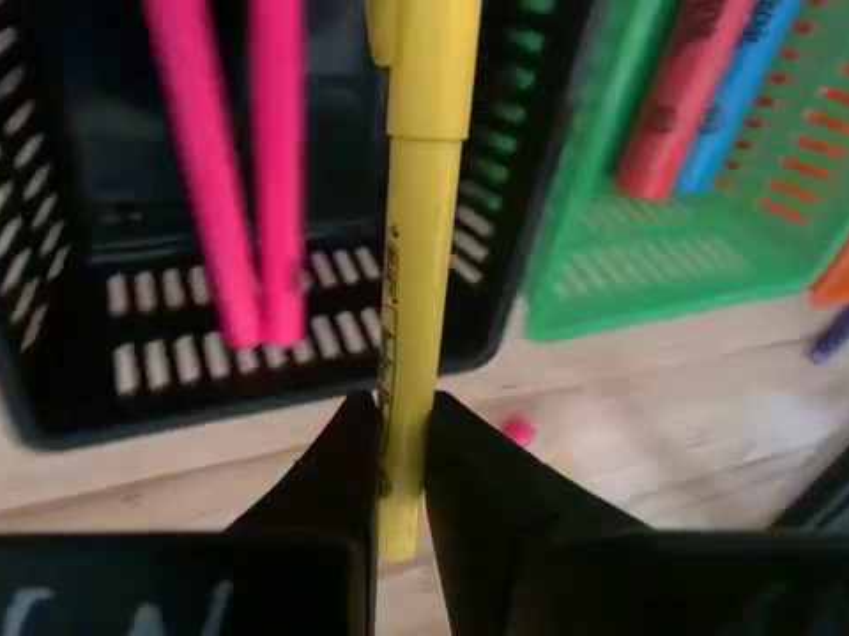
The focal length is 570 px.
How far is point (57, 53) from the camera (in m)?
0.120
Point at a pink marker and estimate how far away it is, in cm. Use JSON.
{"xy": [211, 168], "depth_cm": 11.7}
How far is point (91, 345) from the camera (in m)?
0.132
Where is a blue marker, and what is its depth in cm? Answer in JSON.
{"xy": [745, 69], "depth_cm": 16.8}
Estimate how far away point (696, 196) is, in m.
0.196
